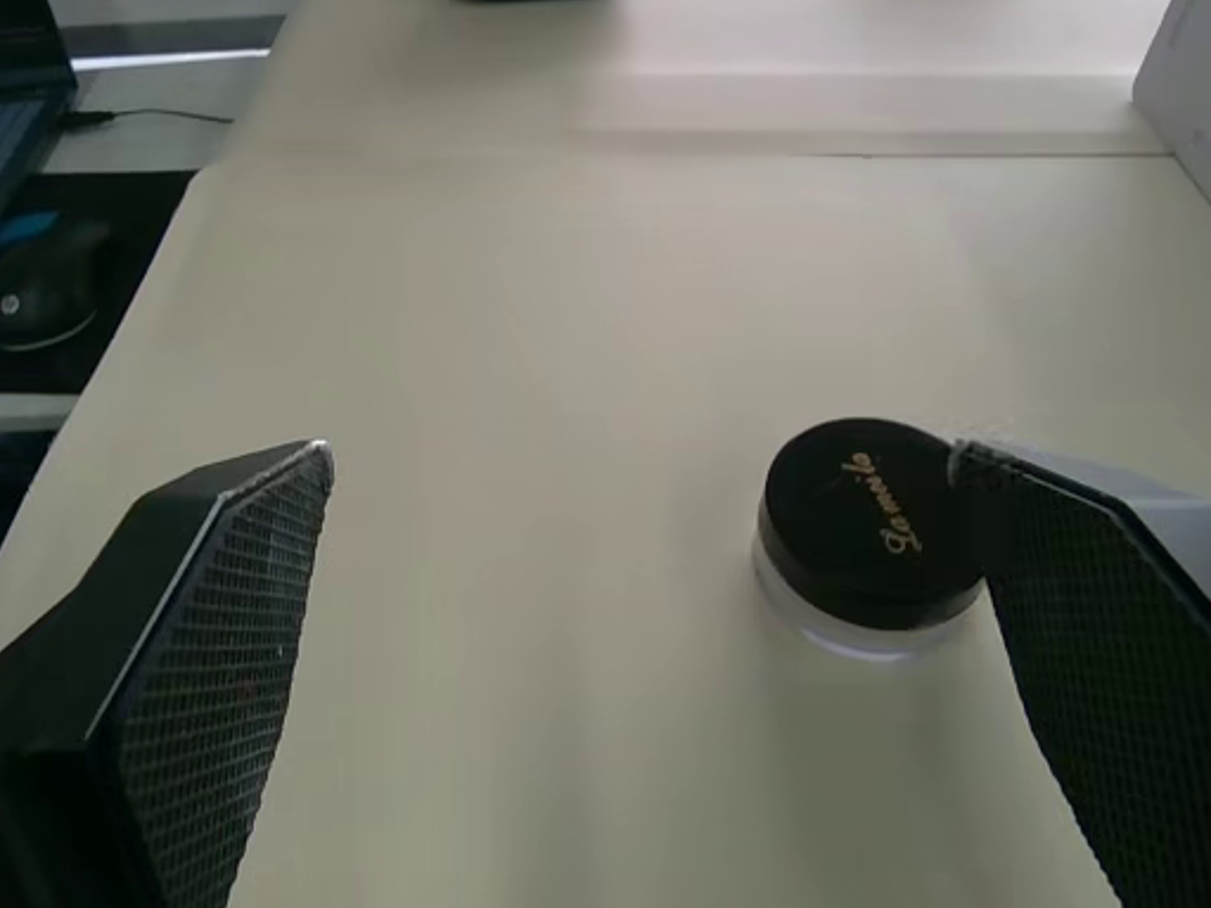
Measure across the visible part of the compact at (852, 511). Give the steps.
True size ≈ 5.3 cm
Endpoints: (831, 422), (888, 654)
Size in pixels = sqrt((888 - 831)^2 + (654 - 422)^2) = 239 px
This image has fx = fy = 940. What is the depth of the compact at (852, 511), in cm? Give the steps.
Distance = focal length * true size / size in pixels = 940 * 5.3 / 239 = 20.8 cm
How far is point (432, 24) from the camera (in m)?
0.452
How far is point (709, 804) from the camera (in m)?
0.185
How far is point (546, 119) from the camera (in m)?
0.381
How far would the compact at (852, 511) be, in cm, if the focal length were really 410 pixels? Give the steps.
Distance = focal length * true size / size in pixels = 410 * 5.3 / 239 = 9.1 cm
